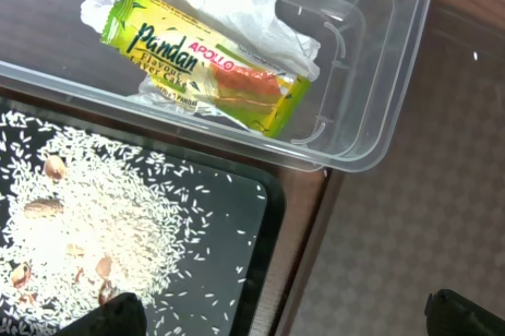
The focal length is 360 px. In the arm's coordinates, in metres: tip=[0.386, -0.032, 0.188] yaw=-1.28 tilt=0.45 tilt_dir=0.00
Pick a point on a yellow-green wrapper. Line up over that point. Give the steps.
Yellow-green wrapper: pixel (204, 69)
Spot straight below the gripper: (247, 220)
Offset right in the picture ≈ -0.033 m
Offset up in the picture ≈ 0.110 m
Picture right, in the arm's axes = (cos(yaw), sin(yaw)) = (cos(-1.28), sin(-1.28)) = (0.287, -0.958)
Picture up, in the arm's axes = (-sin(yaw), cos(yaw)) = (0.958, 0.287)
Move = offset right × picture right + offset up × picture up = -0.033 × (0.287, -0.958) + 0.110 × (0.958, 0.287) = (0.096, 0.063) m
Goal = tip + move = (0.386, -0.032) + (0.096, 0.063) = (0.482, 0.031) m
Distance to move = √(0.096² + 0.063²) = 0.115 m
Already lined up (within 0.02 m)? 0.115 ≥ 0.02, so no
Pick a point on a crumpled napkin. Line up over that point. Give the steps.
Crumpled napkin: pixel (257, 27)
Spot straight below the gripper: (247, 220)
Offset right in the picture ≈ 0.004 m
Offset up in the picture ≈ 0.142 m
Picture right, in the arm's axes = (cos(yaw), sin(yaw)) = (cos(-1.28), sin(-1.28)) = (0.287, -0.958)
Picture up, in the arm's axes = (-sin(yaw), cos(yaw)) = (0.958, 0.287)
Move = offset right × picture right + offset up × picture up = 0.004 × (0.287, -0.958) + 0.142 × (0.958, 0.287) = (0.137, 0.037) m
Goal = tip + move = (0.386, -0.032) + (0.137, 0.037) = (0.523, 0.005) m
Distance to move = √(0.137² + 0.037²) = 0.142 m
Already lined up (within 0.02 m)? 0.142 ≥ 0.02, so no
